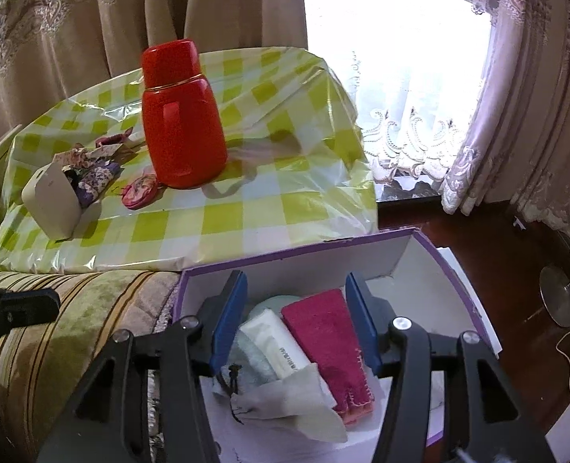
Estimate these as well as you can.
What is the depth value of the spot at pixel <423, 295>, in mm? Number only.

291

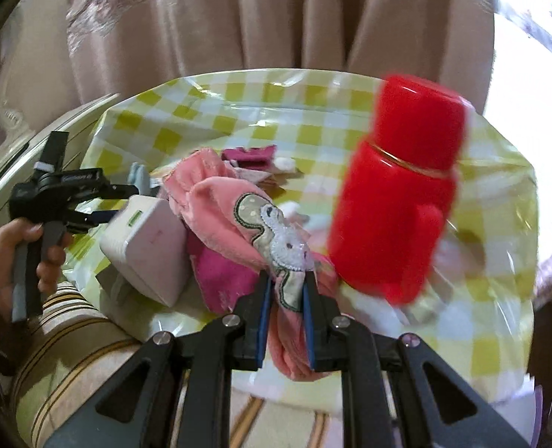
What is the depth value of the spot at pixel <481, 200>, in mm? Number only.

265

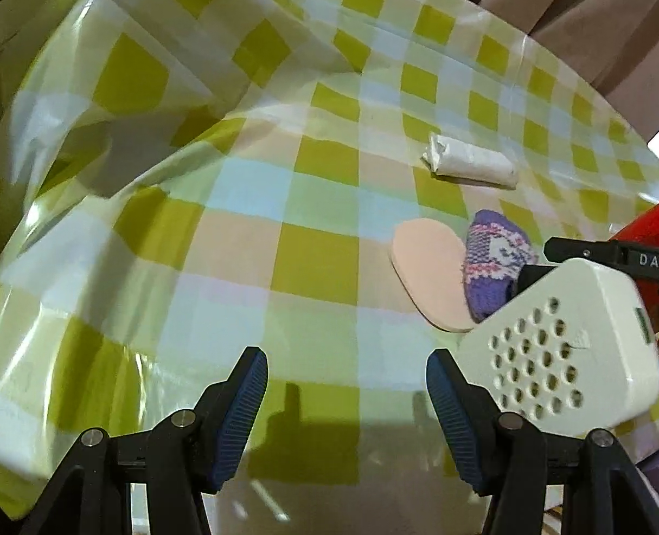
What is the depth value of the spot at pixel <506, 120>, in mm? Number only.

437

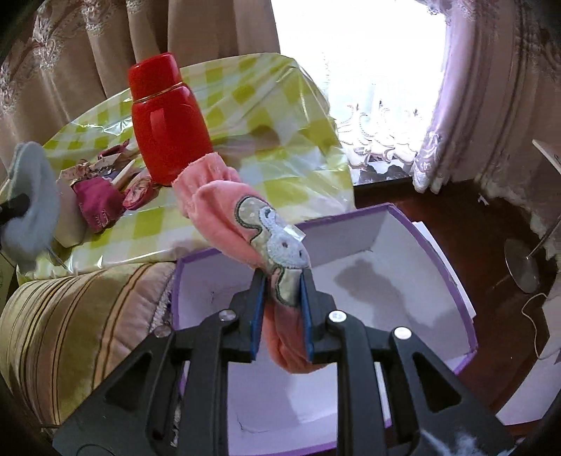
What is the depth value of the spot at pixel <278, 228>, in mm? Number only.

125

